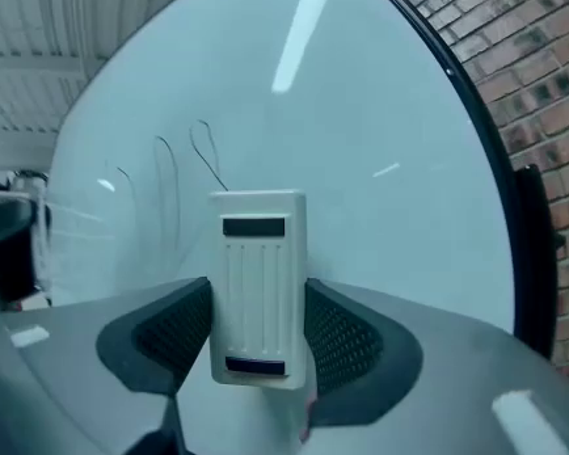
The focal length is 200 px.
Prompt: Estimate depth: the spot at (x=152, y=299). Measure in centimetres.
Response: Depth: 6.7 cm.

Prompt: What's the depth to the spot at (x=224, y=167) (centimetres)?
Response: 17.3 cm.

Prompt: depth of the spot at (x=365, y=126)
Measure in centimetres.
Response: Estimated at 13.5 cm.

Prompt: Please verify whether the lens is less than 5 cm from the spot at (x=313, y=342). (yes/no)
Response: no

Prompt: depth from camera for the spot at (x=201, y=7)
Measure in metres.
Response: The depth is 0.203 m.

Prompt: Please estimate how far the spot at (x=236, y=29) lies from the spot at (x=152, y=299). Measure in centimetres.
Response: Close to 30.6 cm.

